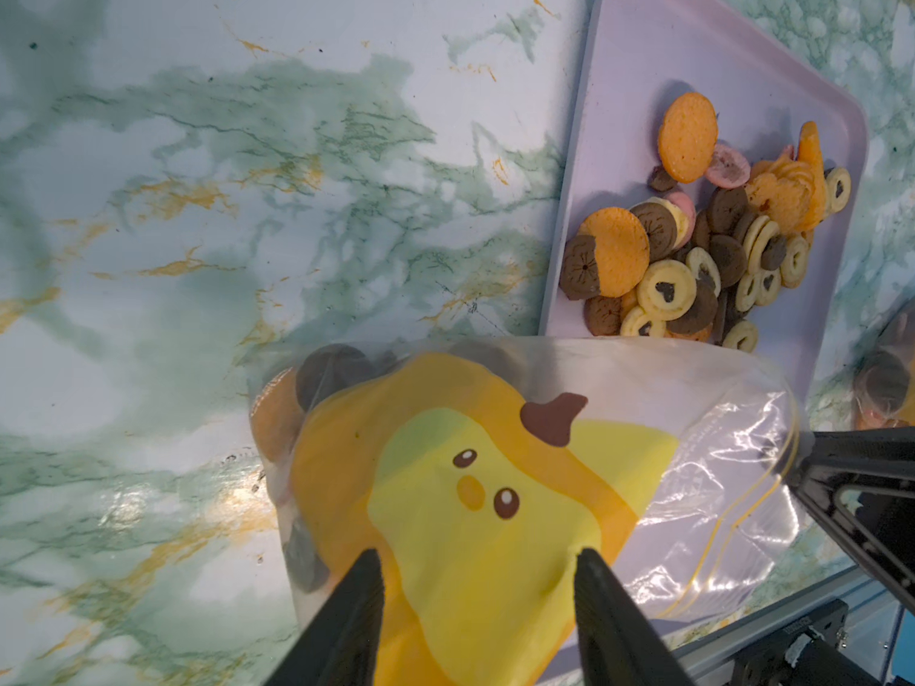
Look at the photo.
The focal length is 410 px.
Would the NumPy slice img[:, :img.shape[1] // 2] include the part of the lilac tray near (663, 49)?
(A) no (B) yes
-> (A)
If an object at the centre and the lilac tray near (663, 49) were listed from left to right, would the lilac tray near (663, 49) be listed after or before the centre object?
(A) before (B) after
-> (B)
